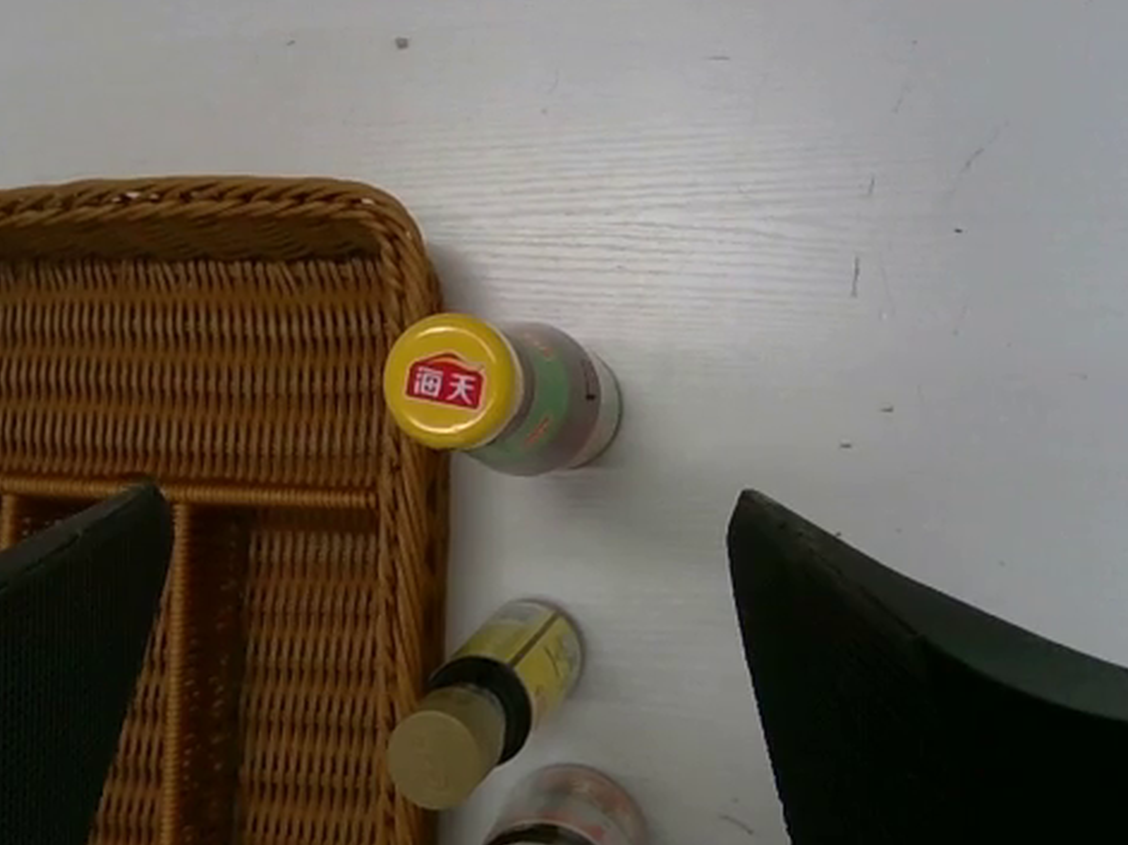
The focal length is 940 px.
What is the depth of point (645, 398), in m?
0.40
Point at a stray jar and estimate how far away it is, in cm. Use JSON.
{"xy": [516, 396], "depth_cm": 22.7}
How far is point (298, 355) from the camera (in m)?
0.43
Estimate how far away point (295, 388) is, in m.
0.43
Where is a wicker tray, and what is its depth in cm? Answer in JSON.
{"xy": [51, 343], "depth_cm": 46.3}
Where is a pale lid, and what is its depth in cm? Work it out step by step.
Position in the image: (446, 745)
Edges: (400, 792), (493, 699)
Size in the image = sqrt((493 - 400)^2 + (792 - 699)^2) = 132 px
Physical size: about 3.7 cm
Distance from the camera = focal length * physical size / size in the image = 940 * 3.7 / 132 = 26.3 cm
